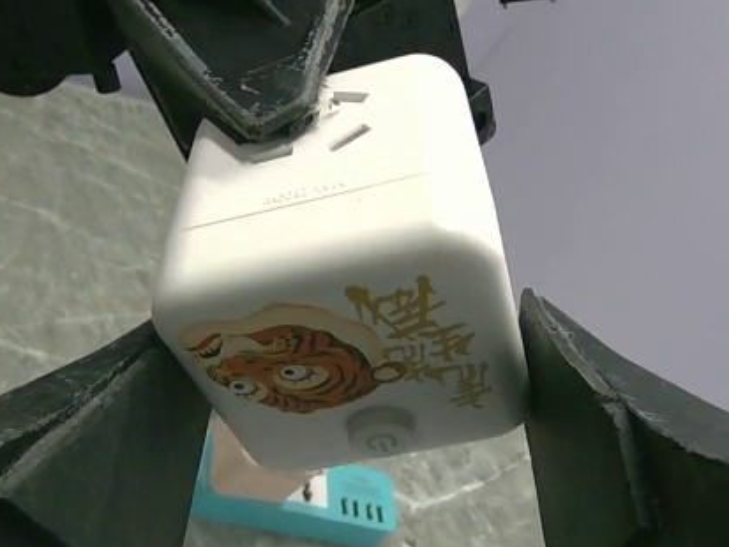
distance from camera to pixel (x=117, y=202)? 0.633 metres
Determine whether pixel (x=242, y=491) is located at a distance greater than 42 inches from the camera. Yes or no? No
